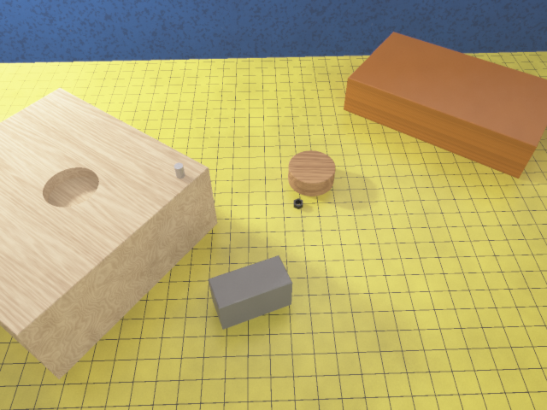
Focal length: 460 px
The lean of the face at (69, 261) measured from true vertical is 90°.
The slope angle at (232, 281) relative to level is 0°.
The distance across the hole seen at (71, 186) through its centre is 4.6 centimeters.
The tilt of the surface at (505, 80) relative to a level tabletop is 0°.
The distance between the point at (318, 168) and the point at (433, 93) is 16.5 centimeters.
